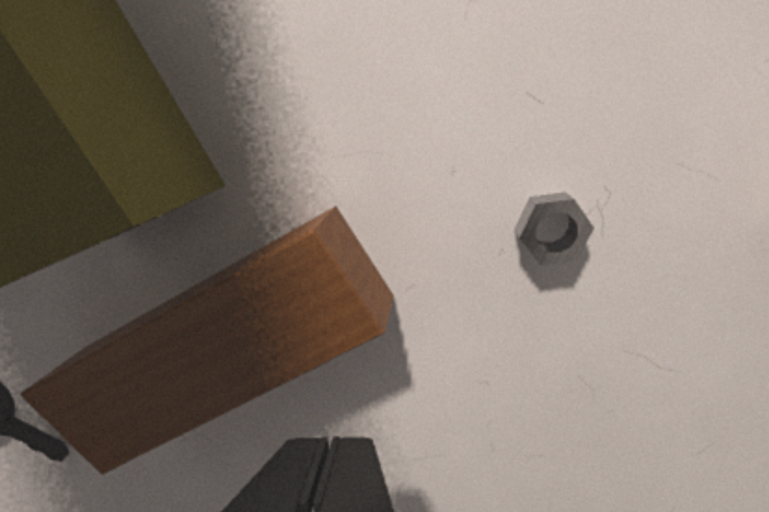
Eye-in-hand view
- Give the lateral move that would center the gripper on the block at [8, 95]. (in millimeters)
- It comes to 47 mm left.
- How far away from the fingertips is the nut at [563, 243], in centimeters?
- Close to 7.3 cm.
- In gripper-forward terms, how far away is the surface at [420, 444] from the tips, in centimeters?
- That'd be 3.8 cm.
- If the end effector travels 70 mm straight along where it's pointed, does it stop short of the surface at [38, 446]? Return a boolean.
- false
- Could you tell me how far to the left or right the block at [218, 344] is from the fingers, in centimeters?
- Should be 2.8 cm left.
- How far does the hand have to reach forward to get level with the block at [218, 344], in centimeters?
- 1.5 cm along the approach axis.
